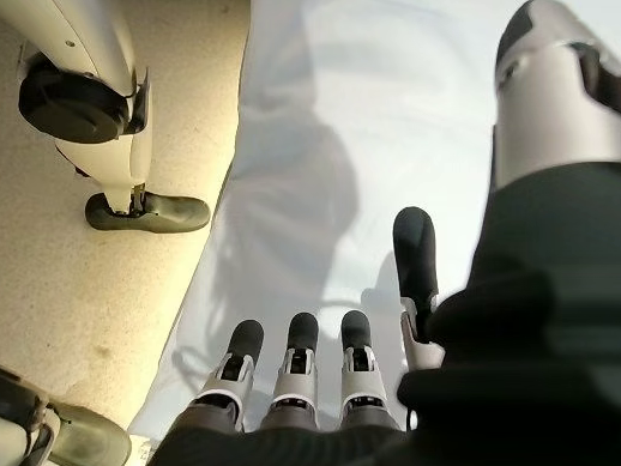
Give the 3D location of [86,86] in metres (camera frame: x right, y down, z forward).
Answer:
(-0.196, -0.129, 0.341)

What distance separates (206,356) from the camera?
1.002 ft

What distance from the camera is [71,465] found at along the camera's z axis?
0.47m

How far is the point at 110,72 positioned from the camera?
1.120 ft

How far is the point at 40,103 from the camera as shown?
34.0 centimetres

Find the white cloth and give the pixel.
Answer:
(344, 123)

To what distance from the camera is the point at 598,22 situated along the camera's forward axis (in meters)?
0.29

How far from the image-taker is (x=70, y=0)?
0.912 feet

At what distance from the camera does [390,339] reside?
20.6 cm

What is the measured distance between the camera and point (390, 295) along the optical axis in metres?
0.22
